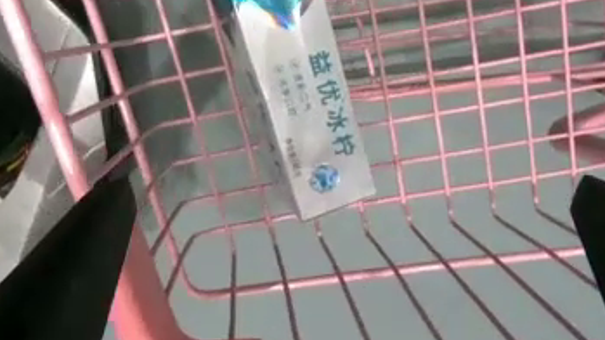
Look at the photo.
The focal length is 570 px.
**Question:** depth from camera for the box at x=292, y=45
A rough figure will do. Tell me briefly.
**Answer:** The depth is 10 inches.

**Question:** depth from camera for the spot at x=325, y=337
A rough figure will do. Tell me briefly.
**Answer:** The depth is 41 inches.

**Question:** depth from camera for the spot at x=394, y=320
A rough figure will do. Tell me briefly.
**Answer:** The depth is 40 inches.

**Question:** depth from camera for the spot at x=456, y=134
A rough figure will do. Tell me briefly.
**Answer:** The depth is 35 inches.

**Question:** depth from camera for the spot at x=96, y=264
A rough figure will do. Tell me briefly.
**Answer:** The depth is 4 inches.

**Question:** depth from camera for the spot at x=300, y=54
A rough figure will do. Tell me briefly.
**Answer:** The depth is 10 inches.

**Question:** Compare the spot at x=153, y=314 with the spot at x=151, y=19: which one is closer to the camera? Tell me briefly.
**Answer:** Going with the spot at x=153, y=314.

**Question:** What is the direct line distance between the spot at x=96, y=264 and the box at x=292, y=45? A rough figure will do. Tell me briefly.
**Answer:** Best guess: 7 inches.

